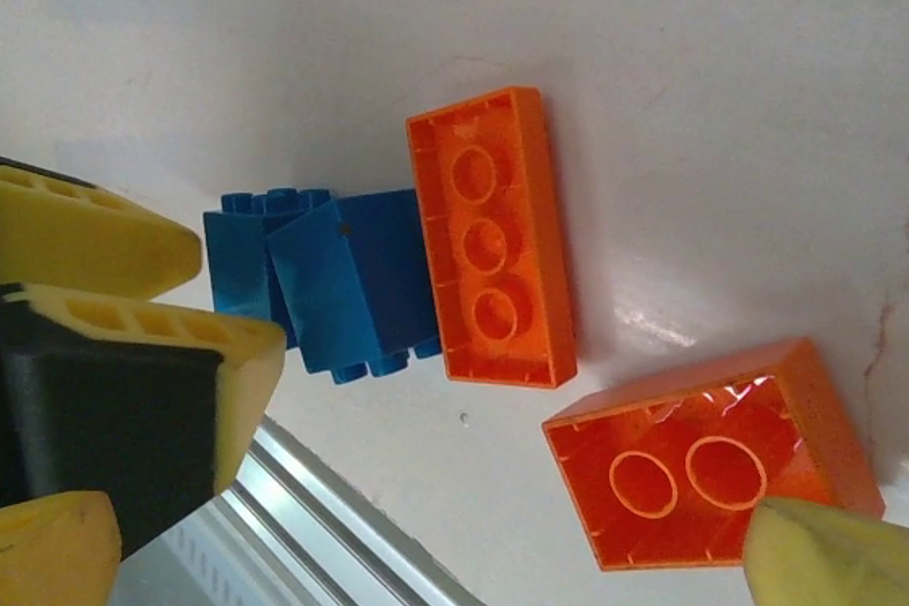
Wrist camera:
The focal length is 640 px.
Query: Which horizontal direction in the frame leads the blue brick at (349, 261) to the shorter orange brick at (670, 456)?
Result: right
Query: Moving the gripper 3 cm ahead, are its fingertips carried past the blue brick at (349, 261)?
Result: nope
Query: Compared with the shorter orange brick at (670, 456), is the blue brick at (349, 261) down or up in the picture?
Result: up
